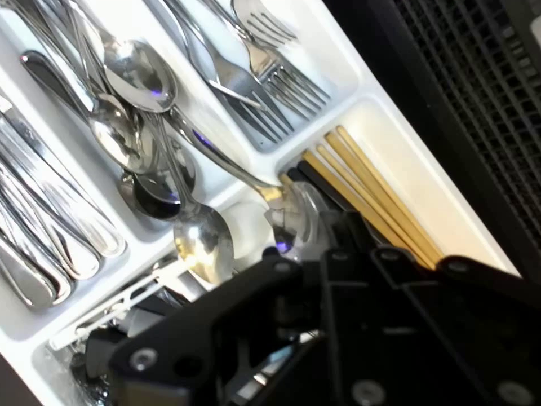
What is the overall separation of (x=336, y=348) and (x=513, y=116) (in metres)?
0.24

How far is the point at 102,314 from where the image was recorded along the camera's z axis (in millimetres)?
267

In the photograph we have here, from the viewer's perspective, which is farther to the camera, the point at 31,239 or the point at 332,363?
the point at 31,239

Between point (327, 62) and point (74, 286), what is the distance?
0.23 m

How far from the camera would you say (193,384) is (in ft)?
0.29

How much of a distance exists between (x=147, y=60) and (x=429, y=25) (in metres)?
0.19

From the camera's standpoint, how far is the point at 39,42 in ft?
0.93

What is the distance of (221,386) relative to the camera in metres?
0.09

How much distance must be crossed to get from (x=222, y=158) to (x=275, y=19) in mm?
118

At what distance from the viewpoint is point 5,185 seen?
273 mm

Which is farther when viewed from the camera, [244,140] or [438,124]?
[438,124]

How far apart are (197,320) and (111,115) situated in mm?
216

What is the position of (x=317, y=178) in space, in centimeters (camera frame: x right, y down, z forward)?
(3.5, -1.8, 30.4)

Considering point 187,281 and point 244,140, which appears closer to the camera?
point 244,140

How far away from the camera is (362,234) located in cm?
14.7

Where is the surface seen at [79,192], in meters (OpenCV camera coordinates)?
(-0.130, -0.007, 0.280)

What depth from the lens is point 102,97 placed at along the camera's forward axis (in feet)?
0.89

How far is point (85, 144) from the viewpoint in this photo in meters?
0.28

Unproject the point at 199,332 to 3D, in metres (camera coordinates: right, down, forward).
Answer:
(-0.016, 0.029, 0.094)

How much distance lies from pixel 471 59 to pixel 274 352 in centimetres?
23.3

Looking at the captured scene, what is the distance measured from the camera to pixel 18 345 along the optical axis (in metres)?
0.24

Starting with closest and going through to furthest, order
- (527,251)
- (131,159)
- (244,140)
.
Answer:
(244,140) < (131,159) < (527,251)

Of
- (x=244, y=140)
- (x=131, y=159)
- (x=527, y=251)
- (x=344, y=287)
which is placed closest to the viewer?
(x=344, y=287)
